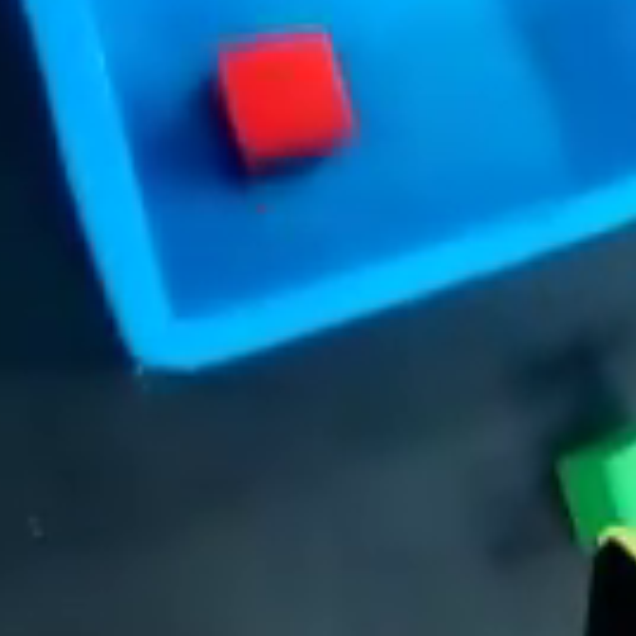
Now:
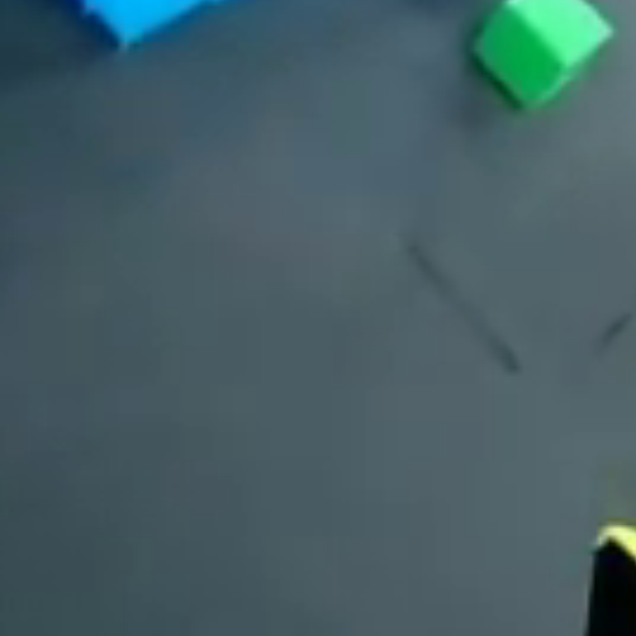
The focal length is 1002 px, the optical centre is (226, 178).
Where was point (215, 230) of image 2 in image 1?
[169, 619]
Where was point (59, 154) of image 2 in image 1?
[32, 481]
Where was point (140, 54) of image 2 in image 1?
[173, 383]
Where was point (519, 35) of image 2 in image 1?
[605, 499]
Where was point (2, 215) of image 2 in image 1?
out of view
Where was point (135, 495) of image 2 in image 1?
out of view
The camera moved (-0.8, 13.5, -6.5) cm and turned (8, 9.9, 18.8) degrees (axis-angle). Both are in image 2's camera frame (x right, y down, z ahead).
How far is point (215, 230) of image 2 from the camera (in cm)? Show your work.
Same point in image 1: (169, 619)
Lens distortion: too large to triangulate
Depth ~ 28.3 cm
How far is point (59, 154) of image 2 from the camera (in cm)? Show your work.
Same point in image 1: (32, 481)
Lens distortion: too large to triangulate
Depth ~ 28.6 cm
